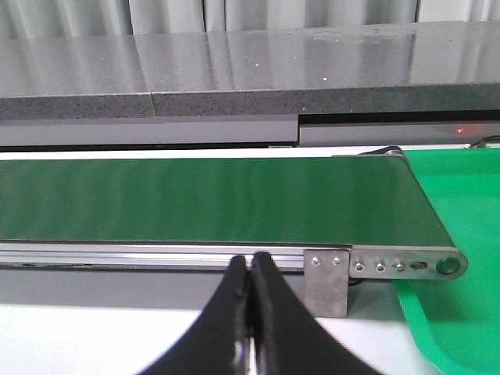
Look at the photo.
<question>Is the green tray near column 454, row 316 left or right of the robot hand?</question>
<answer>Right</answer>
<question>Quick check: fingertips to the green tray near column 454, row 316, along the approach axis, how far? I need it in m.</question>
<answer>~0.144 m</answer>
